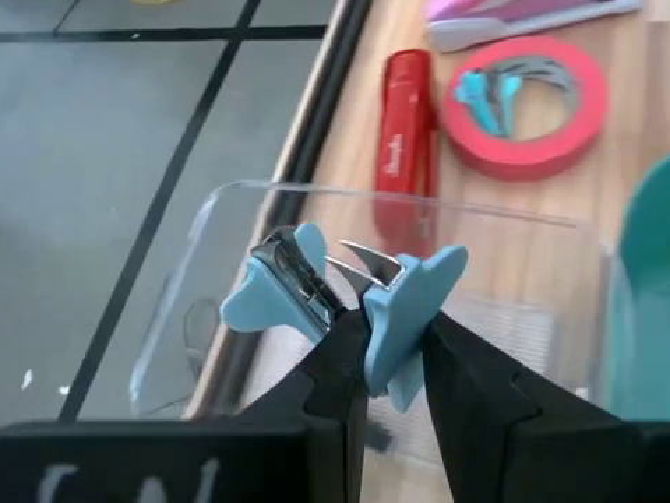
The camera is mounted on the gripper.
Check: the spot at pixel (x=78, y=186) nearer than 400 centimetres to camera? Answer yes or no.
Yes
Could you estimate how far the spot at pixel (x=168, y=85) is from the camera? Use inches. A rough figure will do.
71 inches
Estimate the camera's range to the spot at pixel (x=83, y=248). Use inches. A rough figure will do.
62 inches
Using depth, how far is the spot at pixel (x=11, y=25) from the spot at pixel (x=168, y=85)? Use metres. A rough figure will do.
1.21 metres
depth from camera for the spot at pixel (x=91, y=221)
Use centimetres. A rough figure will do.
161 centimetres
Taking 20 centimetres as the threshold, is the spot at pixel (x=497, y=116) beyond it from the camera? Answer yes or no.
Yes
